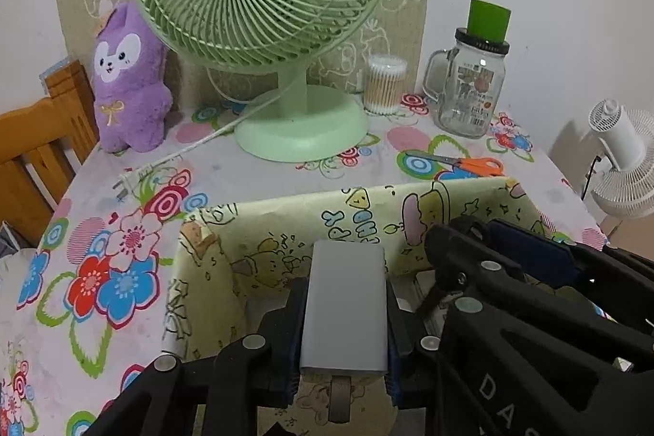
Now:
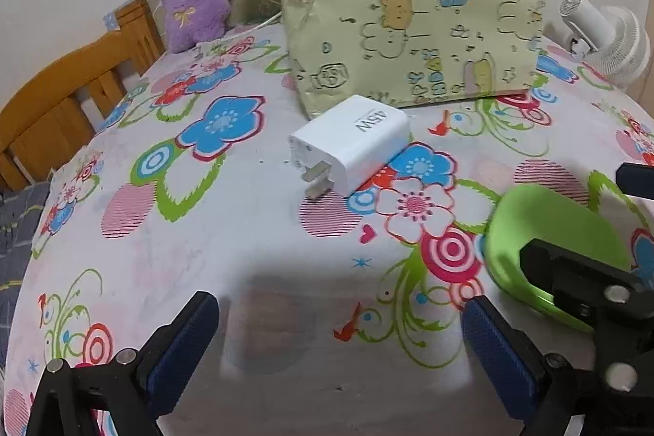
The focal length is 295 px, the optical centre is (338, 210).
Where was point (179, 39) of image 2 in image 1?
[108, 140]
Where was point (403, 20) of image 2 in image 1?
out of view
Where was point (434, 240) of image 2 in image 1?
out of view
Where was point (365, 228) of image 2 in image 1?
out of view
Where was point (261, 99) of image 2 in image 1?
hidden
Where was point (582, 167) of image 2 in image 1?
out of view
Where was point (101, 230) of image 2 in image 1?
out of view
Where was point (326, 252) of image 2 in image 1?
out of view
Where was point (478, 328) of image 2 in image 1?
on the gripper
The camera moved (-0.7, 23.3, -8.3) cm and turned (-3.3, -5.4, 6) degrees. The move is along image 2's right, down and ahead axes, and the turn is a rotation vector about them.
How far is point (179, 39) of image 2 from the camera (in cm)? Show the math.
Match in image 1: (108, 140)
Lens distortion: too large to triangulate
Depth: about 42.2 cm
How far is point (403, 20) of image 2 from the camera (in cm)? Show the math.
Match in image 1: out of view, so can't triangulate
Depth: about 14.8 cm
